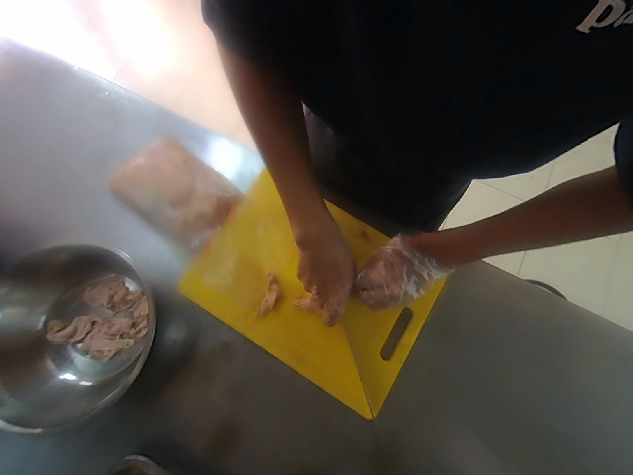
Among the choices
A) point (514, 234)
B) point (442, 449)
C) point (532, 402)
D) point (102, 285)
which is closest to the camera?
point (514, 234)

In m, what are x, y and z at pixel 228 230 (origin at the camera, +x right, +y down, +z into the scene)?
(-0.134, -0.010, 0.409)

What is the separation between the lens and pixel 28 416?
306 millimetres

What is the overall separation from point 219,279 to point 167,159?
0.208 meters

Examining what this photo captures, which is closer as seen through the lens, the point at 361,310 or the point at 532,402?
the point at 361,310

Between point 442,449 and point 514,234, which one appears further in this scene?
point 442,449

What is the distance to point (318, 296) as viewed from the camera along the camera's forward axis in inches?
13.41

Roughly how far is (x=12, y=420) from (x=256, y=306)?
0.286m

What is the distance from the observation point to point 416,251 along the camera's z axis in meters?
0.343

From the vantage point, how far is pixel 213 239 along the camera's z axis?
39.9 centimetres

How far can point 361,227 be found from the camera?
0.436 meters

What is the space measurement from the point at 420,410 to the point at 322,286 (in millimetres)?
346

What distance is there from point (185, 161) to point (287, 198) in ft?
0.703

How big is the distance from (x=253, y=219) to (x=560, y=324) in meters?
0.660

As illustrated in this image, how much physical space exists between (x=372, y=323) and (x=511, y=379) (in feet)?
1.223

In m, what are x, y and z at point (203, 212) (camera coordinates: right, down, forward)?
(-0.172, -0.038, 0.408)

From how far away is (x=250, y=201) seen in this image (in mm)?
434

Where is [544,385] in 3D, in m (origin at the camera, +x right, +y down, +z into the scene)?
(0.448, 0.291, 0.527)

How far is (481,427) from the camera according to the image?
49.7cm

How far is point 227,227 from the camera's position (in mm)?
411

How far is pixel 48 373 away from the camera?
344 millimetres

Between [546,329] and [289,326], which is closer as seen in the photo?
[289,326]

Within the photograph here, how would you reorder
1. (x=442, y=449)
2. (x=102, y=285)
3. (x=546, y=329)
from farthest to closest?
(x=546, y=329) > (x=442, y=449) > (x=102, y=285)
